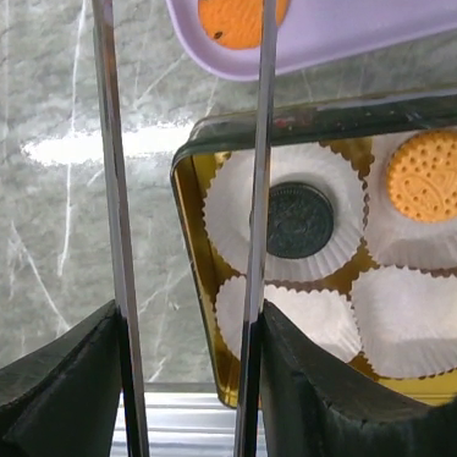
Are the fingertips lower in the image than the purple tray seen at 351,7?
Yes.
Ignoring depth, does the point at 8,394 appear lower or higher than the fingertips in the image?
Lower.
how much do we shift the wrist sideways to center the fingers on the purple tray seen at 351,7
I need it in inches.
Right by 2.8 in.
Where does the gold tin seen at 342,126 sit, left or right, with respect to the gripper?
Right.
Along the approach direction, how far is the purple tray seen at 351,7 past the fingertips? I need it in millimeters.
Around 147 mm.
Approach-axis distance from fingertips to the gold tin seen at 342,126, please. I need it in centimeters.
Around 9.5 cm.
